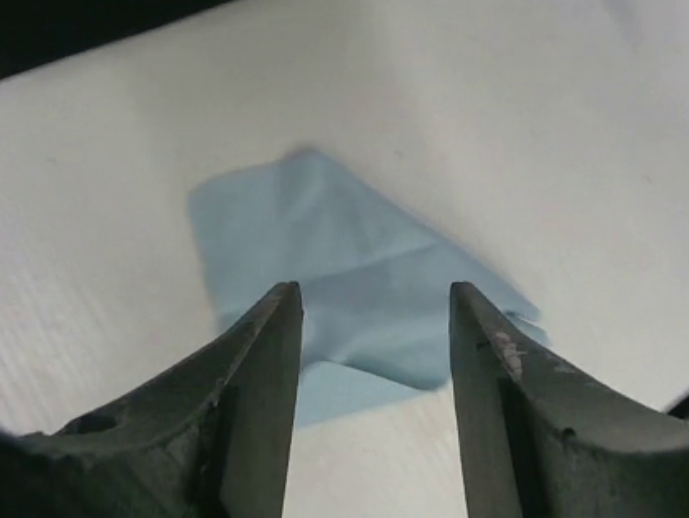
Subtracting the depth of the spot at (x=248, y=84) from that of the spot at (x=592, y=132) gives 4.5 centimeters.
Between the spot at (x=638, y=393) and the spot at (x=109, y=207), the greater distance from the camera belongs to the spot at (x=638, y=393).
The distance from the camera to the spot at (x=165, y=367) comes out to 24.5 centimeters.
